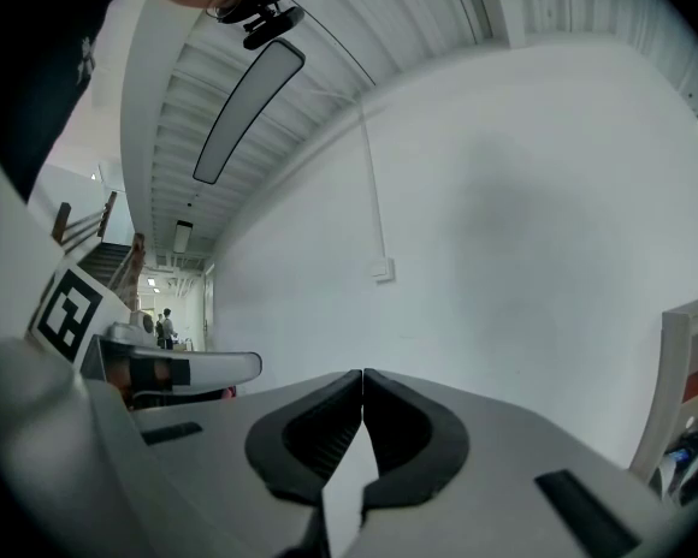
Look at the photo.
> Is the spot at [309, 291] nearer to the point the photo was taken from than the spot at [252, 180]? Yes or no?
yes
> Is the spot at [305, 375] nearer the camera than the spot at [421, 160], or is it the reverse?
the spot at [421, 160]
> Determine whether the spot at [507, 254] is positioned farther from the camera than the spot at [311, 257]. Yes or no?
no
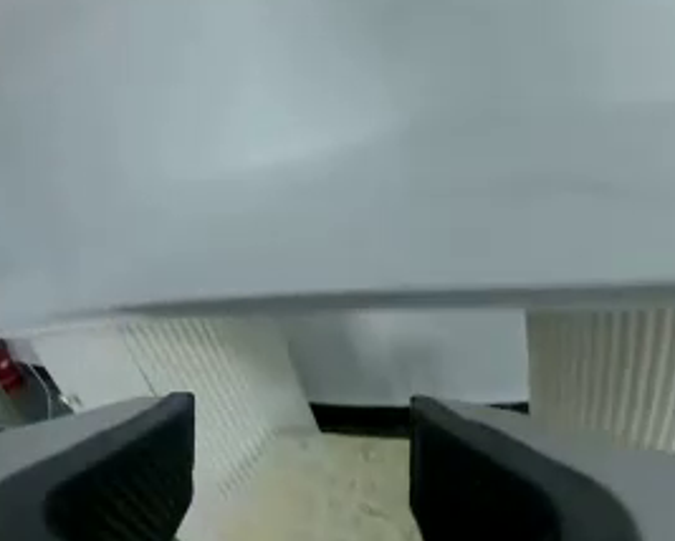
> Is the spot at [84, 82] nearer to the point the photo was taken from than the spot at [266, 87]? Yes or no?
no
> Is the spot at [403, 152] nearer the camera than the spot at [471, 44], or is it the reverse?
the spot at [471, 44]
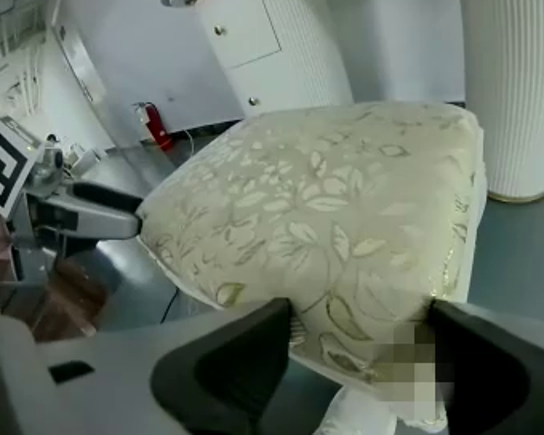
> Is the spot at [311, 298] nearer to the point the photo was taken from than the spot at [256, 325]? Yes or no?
no
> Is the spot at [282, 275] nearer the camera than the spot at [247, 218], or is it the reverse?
the spot at [282, 275]
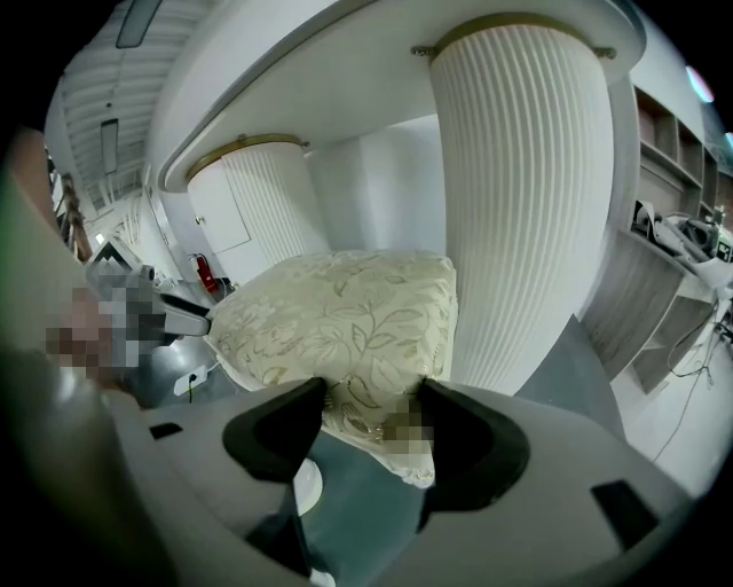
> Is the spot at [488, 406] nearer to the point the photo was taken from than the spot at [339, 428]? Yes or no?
yes
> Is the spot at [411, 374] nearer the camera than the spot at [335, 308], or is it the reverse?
the spot at [411, 374]
